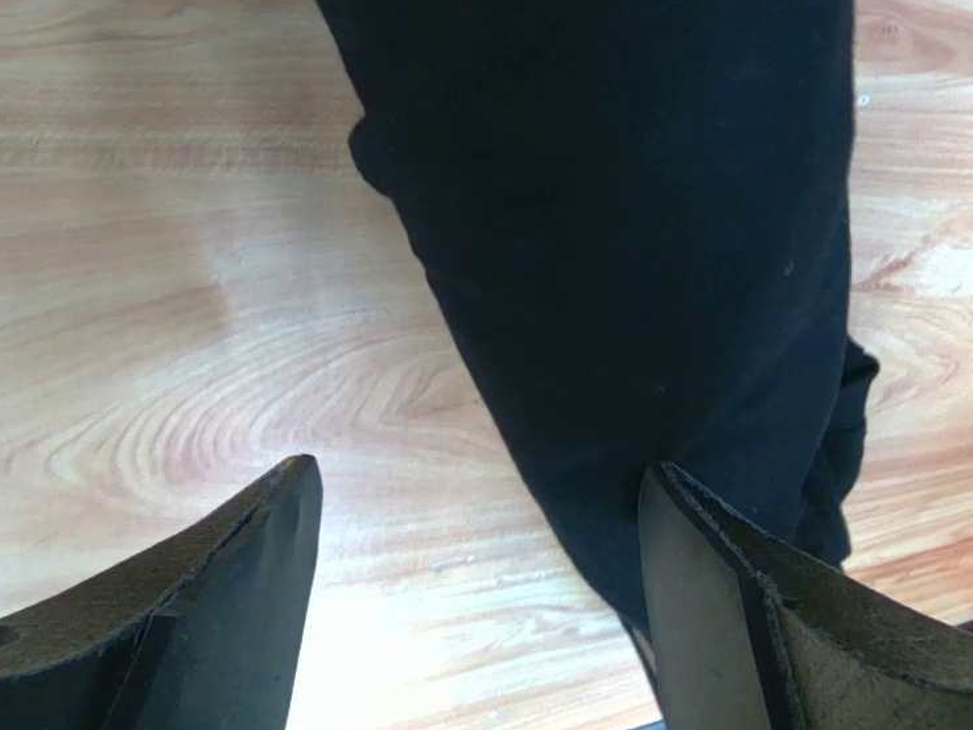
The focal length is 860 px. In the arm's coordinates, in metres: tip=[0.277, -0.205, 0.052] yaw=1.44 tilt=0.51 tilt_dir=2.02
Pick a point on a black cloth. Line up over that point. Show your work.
Black cloth: pixel (603, 106)
Spot straight below the gripper: (388, 350)
Error right in the picture ≈ 0.024 m
Error up in the picture ≈ 0.061 m
Picture right, in the arm's axes = (cos(yaw), sin(yaw)) = (cos(1.44), sin(1.44)) = (0.130, 0.991)
Picture up, in the arm's axes = (-sin(yaw), cos(yaw)) = (-0.991, 0.130)
Move = error right · picture right + error up · picture up = 0.024 · (0.130, 0.991) + 0.061 · (-0.991, 0.130) = (-0.057, 0.032) m
Goal = tip + move = (0.277, -0.205) + (-0.057, 0.032) = (0.220, -0.173) m
Distance to move = √((-0.057)² + 0.032²) = 0.065 m
Lined up already (within 0.02 m)? 0.065 ≥ 0.02, so no
